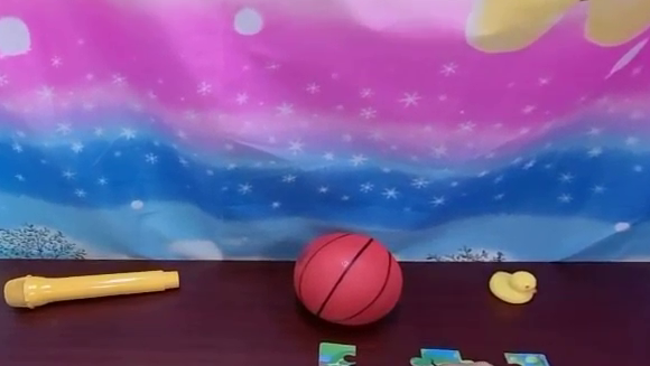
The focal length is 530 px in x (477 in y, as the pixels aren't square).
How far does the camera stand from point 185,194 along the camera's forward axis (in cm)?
67.9

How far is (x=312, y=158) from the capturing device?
2.053 feet

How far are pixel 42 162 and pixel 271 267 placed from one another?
1.145ft

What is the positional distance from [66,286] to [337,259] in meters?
0.346

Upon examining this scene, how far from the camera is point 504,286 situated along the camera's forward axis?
2.394ft

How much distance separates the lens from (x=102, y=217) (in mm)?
669

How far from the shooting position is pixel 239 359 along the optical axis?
59.8 cm

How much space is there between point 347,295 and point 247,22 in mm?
328

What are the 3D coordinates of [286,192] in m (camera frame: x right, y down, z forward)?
(-0.047, 0.012, 0.659)

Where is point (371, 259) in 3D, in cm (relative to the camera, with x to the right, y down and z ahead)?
(5.1, 9.6, 61.6)

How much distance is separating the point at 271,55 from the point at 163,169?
0.713 ft

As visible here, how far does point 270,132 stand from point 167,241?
0.818ft

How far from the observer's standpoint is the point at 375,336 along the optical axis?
2.160 ft

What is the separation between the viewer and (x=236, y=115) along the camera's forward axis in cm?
56.5

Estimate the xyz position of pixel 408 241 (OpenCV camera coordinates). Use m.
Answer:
(0.109, 0.090, 0.756)

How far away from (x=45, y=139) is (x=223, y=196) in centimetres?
22.3

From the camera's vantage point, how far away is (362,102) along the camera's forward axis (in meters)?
0.576

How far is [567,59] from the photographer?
0.555m
